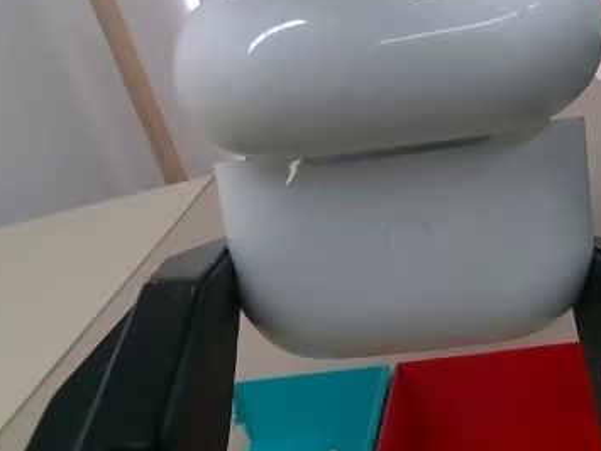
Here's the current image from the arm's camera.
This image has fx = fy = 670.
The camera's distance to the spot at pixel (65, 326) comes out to 0.494 m.
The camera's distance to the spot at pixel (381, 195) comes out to 0.085 m.
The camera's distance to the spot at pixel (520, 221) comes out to 0.083 m.
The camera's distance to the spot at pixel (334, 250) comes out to 0.087 m.
